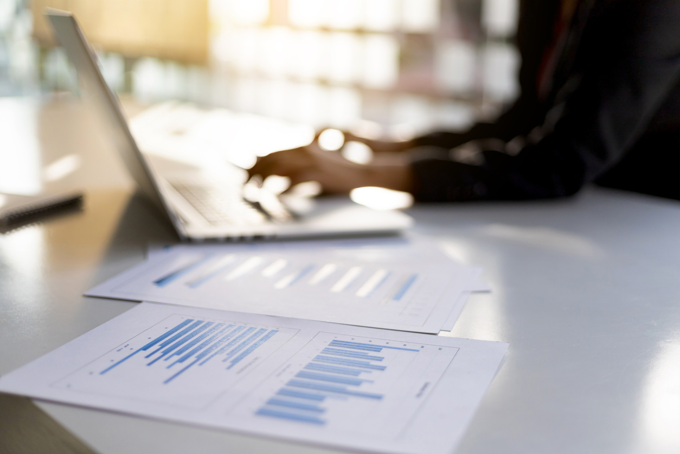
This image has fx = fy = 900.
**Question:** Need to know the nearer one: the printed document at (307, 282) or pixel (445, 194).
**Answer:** printed document at (307, 282)

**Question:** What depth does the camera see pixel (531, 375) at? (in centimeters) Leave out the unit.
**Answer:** 51.0

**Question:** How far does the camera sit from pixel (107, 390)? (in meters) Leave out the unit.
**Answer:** 0.485

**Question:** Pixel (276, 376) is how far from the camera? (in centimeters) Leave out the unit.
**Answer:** 49.7

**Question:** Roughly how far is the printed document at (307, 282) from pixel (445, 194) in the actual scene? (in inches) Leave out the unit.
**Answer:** 10.7

